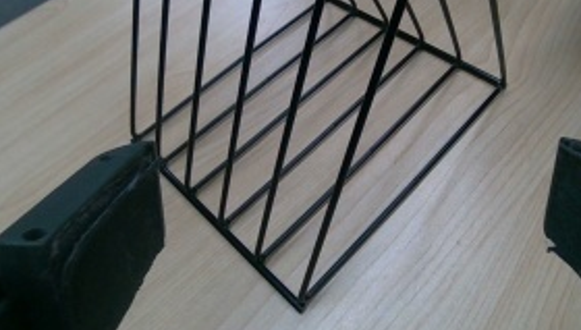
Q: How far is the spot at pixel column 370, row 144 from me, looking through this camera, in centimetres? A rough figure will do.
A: Close to 28 cm.
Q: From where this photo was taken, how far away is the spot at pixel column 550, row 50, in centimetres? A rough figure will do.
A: Looks like 30 cm.
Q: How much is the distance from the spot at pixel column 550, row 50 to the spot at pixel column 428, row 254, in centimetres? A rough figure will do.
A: Around 18 cm, point to point.
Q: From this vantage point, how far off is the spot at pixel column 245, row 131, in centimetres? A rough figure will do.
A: Depth: 30 cm.
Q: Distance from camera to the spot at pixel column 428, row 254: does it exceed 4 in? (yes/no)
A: Yes
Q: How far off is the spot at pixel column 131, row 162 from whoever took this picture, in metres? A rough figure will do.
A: It's about 0.08 m away.
